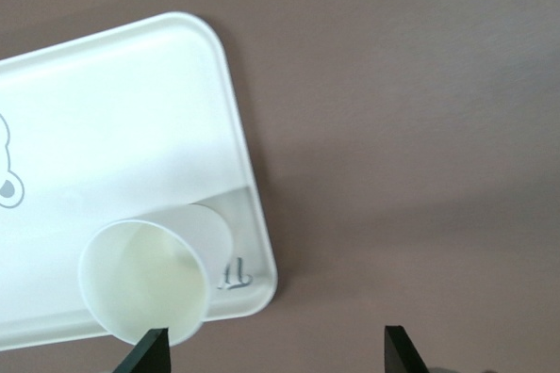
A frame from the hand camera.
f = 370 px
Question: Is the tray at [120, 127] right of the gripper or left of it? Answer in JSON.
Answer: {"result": "left"}

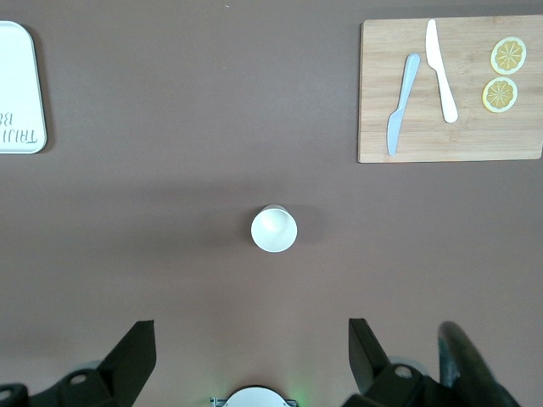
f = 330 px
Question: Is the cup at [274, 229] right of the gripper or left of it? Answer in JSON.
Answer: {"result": "right"}

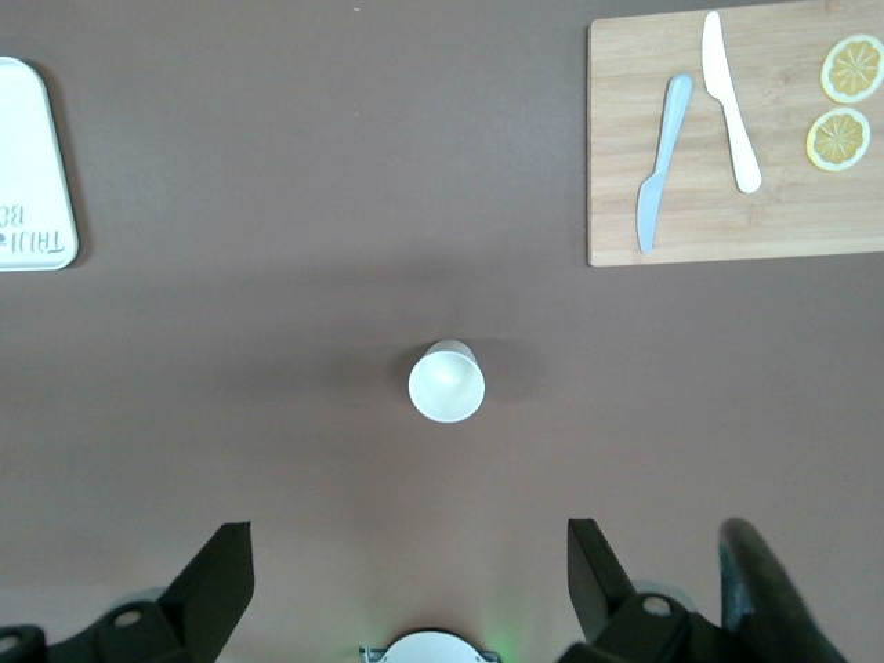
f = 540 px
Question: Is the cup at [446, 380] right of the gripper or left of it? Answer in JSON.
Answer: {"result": "right"}

